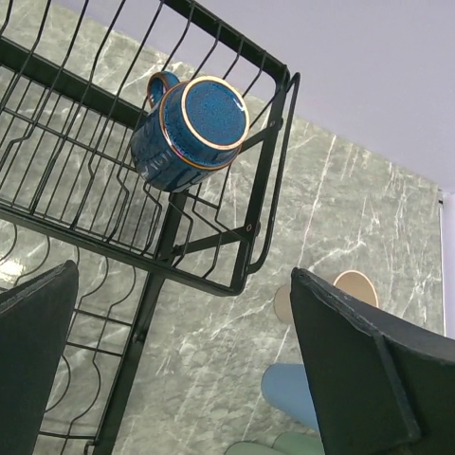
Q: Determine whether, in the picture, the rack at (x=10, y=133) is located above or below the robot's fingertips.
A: above
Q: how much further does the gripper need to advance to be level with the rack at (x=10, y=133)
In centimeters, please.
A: 28.0 cm
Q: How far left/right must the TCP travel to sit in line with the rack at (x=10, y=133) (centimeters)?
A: left: 21.8 cm
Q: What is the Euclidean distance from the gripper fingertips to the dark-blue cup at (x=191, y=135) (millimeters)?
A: 106 mm
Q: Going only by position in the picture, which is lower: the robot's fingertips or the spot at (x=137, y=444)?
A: the spot at (x=137, y=444)
